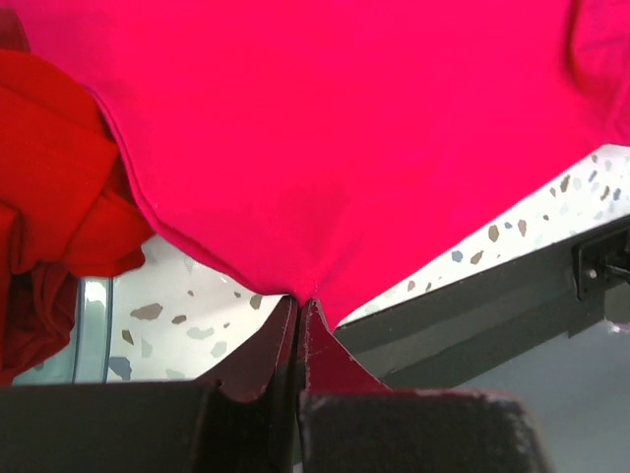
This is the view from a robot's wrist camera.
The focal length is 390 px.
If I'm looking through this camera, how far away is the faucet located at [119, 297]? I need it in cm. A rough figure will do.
No faucet in this image
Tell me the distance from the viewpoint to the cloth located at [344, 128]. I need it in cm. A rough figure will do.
27 cm
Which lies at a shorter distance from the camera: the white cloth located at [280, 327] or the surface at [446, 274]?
Not in frame
